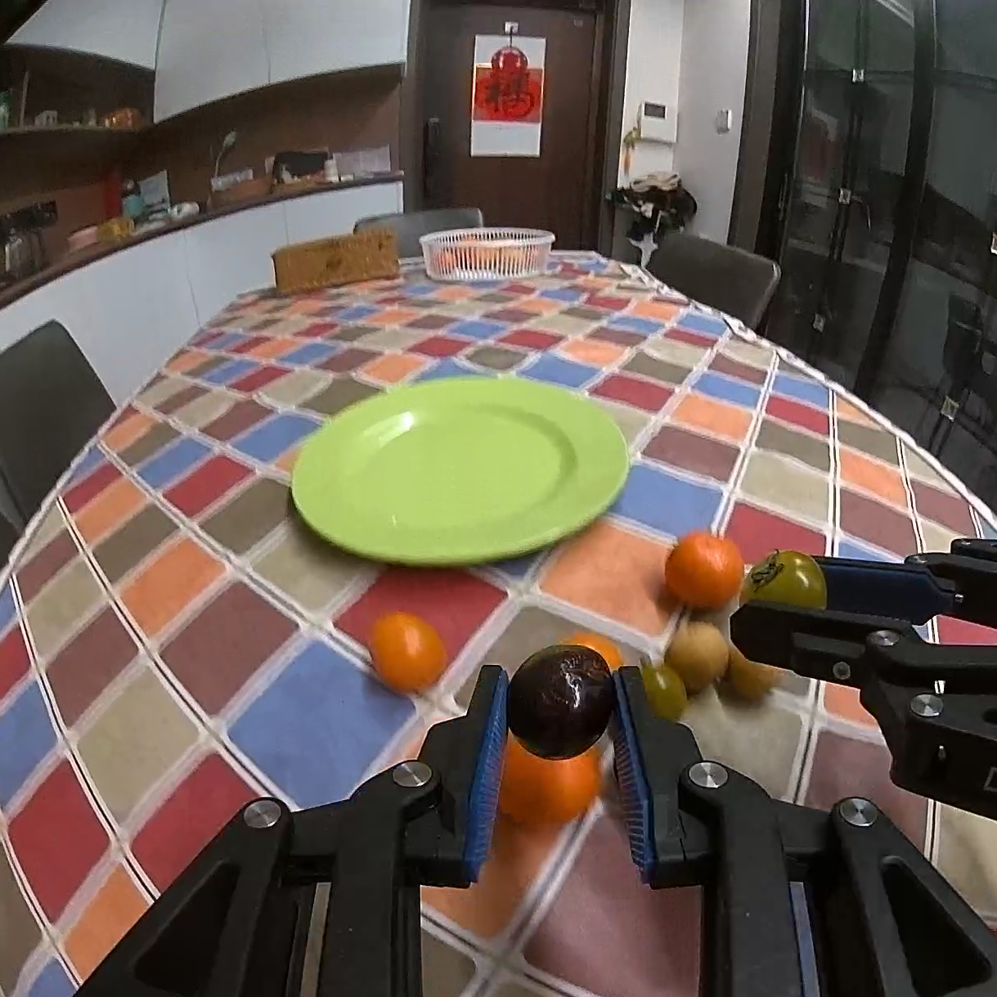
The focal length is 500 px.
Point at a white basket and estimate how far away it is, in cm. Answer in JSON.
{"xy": [480, 253], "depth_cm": 77.3}
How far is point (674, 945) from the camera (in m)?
0.130
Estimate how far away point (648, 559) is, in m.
0.275
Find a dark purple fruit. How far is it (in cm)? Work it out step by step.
Pixel: (562, 693)
Endpoints: (509, 698), (613, 706)
Apparent size = √((613 - 509)² + (706 - 698)²) = 104 px
True size ≈ 2.4 cm
Depth = focal length × true size / apparent size = 500 × 2.4 / 104 = 11.5 cm
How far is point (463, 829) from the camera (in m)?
0.071
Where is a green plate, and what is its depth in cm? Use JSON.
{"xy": [448, 472], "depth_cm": 32.1}
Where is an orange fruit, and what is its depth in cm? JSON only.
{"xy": [407, 653], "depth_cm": 19.2}
